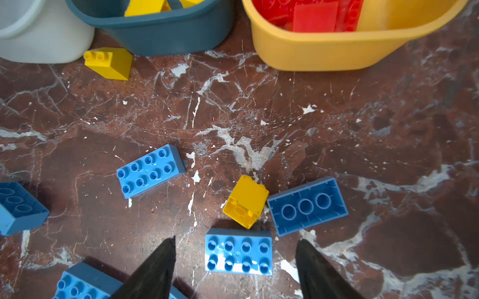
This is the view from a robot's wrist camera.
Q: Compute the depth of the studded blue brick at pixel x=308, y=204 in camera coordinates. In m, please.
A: 0.157 meters.
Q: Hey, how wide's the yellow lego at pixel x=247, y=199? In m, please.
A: 0.032 meters.
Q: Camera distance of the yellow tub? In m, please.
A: 0.172 meters.
